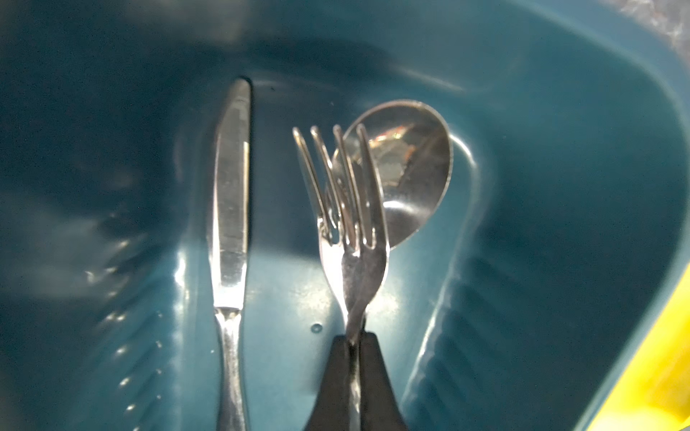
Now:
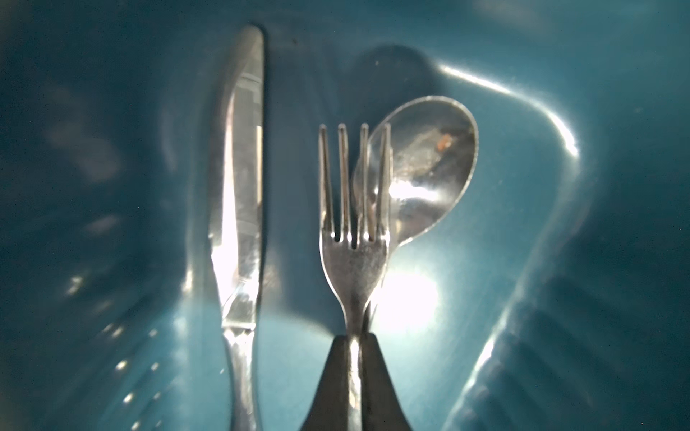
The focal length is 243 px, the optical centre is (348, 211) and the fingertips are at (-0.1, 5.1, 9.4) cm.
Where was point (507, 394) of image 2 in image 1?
[449, 358]
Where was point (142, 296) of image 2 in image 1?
[146, 285]
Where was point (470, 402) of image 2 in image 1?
[423, 369]
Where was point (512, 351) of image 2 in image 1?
[450, 321]
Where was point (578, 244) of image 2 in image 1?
[487, 232]
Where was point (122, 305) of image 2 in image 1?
[127, 295]
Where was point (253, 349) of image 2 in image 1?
[239, 331]
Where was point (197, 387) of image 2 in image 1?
[190, 366]
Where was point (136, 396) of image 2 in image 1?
[132, 379]
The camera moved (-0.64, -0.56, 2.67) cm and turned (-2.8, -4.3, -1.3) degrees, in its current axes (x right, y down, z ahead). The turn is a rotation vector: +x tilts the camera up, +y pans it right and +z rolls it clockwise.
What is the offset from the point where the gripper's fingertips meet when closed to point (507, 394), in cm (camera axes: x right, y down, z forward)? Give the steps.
In image 1: (449, 358)
Lens distortion: small
With the camera's turn undone = (449, 358) rotated by (2.8, 4.3, 1.3) degrees = (465, 349)
Disparity in y = 349 - 394 = -45 px
Pixels from centre = 349 - 211 = 138 px
Depth = (focal length · move down - pixels from centre · move ahead) / disparity = (243 · (-0.56) - 138 · 2.67) / (-45) = (-136.08 - 368.46) / (-45) = -504.54 / (-45) = 11.2 cm
Right of the camera ≈ 7.3 cm
Down from the camera ≈ 7.9 cm
Offset = (right, down, depth) - fingertips = (7.3, 7.9, 11.2) - (-0.1, 5.1, 9.4) = (7.4, 2.8, 1.8) cm
Between the fingers? no
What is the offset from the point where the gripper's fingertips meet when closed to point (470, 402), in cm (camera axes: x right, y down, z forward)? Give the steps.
In image 1: (423, 369)
Lens distortion: small
With the camera's turn undone = (423, 369) rotated by (2.8, 4.3, 1.3) degrees = (437, 358)
Disparity in y = 358 - 402 = -44 px
Pixels from centre = 358 - 211 = 147 px
Depth = (focal length · move down - pixels from centre · move ahead) / disparity = (243 · (-0.56) - 147 · 2.67) / (-44) = (-136.08 - 392.49) / (-44) = -528.57 / (-44) = 12.0 cm
Right of the camera ≈ 6.0 cm
Down from the camera ≈ 8.9 cm
Offset = (right, down, depth) - fingertips = (6.0, 8.9, 12.0) - (-0.1, 5.1, 9.4) = (6.1, 3.8, 2.6) cm
Between the fingers? no
